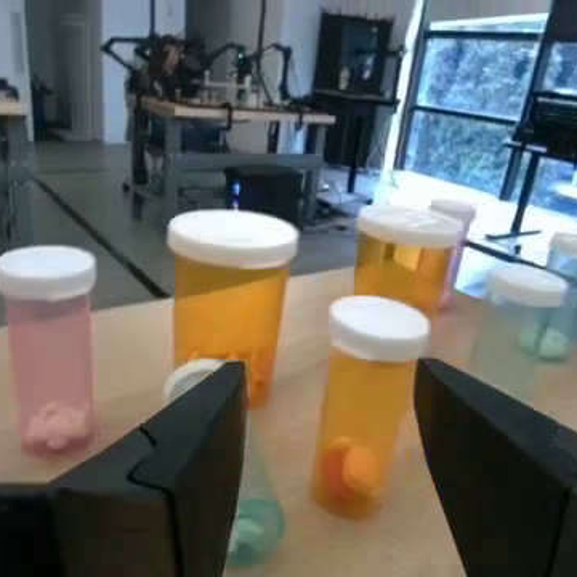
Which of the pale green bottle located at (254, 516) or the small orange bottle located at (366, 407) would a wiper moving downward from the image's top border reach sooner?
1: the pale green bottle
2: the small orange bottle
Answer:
2
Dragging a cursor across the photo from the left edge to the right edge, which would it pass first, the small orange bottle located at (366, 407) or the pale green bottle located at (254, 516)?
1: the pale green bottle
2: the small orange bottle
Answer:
1
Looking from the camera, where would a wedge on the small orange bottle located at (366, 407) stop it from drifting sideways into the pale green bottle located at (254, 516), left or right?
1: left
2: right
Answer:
1
